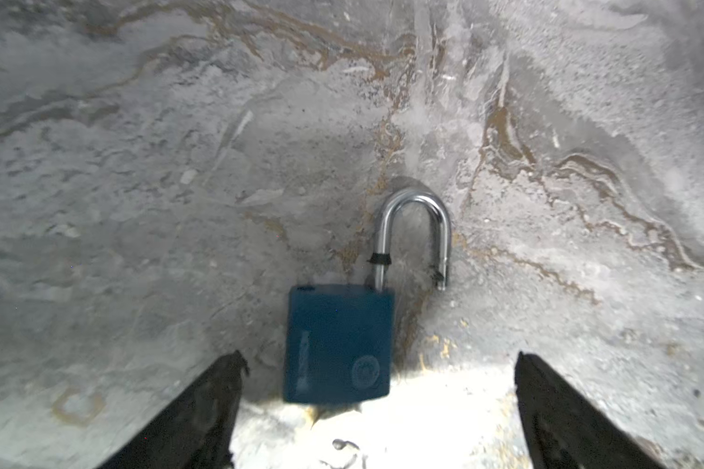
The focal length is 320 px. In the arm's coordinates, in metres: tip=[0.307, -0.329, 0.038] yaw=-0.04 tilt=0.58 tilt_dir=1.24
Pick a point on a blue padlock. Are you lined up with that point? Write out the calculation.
Blue padlock: at (342, 316)
Spot straight below the gripper: (369, 359)
Error right in the image ≈ -0.010 m
Error up in the image ≈ 0.014 m
Image right, in the arm's axes = (cos(yaw), sin(yaw)) = (cos(-0.04), sin(-0.04)) = (0.999, -0.040)
Image up, in the arm's axes = (-sin(yaw), cos(yaw)) = (0.040, 0.999)
Move = error right · image right + error up · image up = -0.010 · (0.999, -0.040) + 0.014 · (0.040, 0.999) = (-0.009, 0.014) m
Target = tip + move = (0.307, -0.329) + (-0.009, 0.014) = (0.298, -0.315) m
Distance to move = √((-0.009)² + 0.014²) = 0.017 m
Lined up (within 0.02 m)? 0.017 < 0.02, so yes
